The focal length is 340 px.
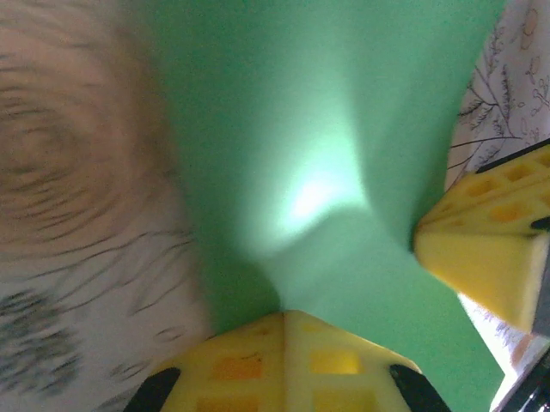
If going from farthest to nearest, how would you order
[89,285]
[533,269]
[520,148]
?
[520,148]
[533,269]
[89,285]

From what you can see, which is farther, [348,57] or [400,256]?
[400,256]

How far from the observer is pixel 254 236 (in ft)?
0.261

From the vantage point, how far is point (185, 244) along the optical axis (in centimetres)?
7.0

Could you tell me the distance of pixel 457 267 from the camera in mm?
108

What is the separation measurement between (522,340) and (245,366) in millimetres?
310

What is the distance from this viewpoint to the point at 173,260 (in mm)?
69

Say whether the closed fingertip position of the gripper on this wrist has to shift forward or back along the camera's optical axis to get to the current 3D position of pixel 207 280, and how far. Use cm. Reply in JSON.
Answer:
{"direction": "back", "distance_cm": 1.8}

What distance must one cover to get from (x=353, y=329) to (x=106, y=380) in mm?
79

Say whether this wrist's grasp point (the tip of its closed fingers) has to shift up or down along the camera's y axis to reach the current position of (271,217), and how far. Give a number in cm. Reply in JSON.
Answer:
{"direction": "up", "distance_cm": 3.2}

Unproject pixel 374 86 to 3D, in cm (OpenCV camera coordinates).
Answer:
(2.5, -3.2, 8.7)

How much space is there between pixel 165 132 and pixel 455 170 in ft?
0.353

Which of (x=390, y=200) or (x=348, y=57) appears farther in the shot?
(x=390, y=200)

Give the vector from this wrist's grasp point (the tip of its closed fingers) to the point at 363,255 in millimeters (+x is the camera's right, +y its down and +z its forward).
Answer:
(26, -19, 14)

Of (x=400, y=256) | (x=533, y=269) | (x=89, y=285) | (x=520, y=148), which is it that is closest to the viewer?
(x=89, y=285)

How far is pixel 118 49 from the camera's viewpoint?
5.2 cm

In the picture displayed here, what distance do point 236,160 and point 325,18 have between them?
3.7cm

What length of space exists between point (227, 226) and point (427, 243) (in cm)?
7.5

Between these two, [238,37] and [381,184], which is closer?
[238,37]

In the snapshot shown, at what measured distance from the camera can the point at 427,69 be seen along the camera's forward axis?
9.8cm

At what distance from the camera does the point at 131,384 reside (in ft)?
0.238

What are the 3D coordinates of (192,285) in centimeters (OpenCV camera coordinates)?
(-1.9, 1.7, 7.4)

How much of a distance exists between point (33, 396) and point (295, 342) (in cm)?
5.1

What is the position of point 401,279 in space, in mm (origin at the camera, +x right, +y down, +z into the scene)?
(47, 28, 126)

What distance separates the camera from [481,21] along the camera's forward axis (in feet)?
0.347

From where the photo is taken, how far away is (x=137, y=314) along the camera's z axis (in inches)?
2.69

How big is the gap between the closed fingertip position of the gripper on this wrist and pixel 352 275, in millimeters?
29
